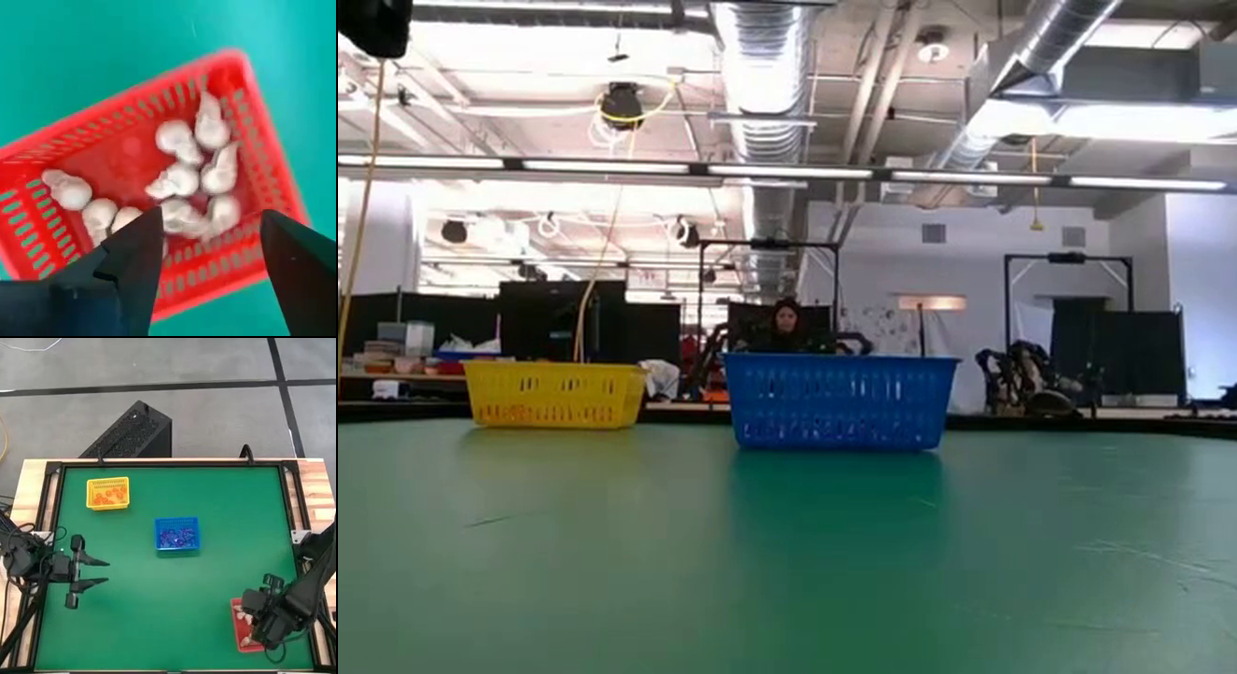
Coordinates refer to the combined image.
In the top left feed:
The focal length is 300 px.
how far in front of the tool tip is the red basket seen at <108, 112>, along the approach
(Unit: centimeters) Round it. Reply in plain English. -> The fingertips would come level with the red basket seen at <108, 112> after a forward move of 4 centimeters.
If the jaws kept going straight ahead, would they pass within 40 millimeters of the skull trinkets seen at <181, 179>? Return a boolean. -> True
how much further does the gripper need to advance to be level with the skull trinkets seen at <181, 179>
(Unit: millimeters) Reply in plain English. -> For the fingertips to be even with the skull trinkets seen at <181, 179>, the arm must advance 60 millimeters.
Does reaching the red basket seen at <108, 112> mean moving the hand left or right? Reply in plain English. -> Aligning the TCP with the red basket seen at <108, 112> requires a shift to the left.
